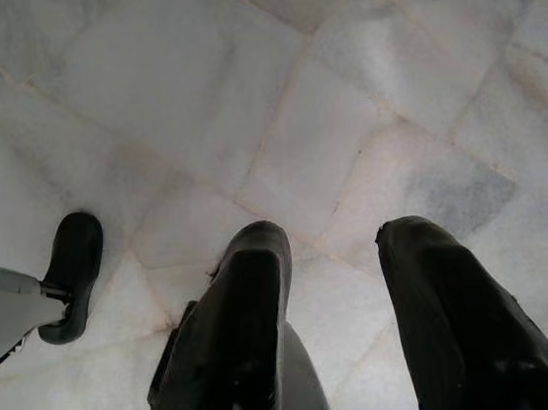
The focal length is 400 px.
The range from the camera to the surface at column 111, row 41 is 0.609 meters.
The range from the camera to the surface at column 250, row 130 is 0.624 meters.
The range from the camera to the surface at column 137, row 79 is 0.614 meters.
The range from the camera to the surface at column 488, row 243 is 0.649 meters.
